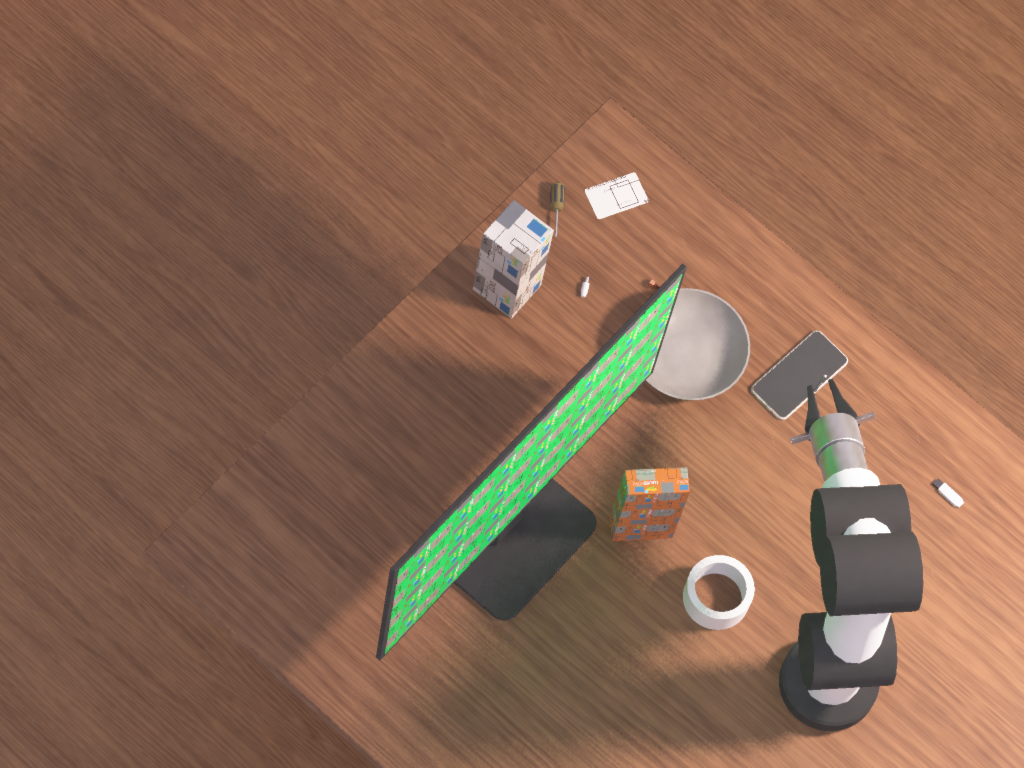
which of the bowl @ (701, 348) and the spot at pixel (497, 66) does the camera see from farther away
spot at pixel (497, 66)
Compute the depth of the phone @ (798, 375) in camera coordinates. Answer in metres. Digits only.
5.05
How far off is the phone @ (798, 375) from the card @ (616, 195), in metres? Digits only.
0.40
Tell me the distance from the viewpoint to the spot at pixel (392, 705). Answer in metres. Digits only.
4.80
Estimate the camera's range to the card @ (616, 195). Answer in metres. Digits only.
5.15
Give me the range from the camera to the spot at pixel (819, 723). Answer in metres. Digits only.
4.82
